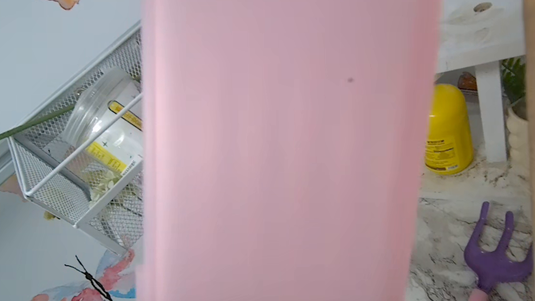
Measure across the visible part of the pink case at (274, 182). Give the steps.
Physical size ≈ 6.7 cm
Edge pixels: (144, 180), (418, 186)
Apparent size = √((418 − 144)² + (186 − 180)²) = 274 px
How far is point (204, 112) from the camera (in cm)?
7.4
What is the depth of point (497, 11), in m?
0.337
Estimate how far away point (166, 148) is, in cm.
7.6
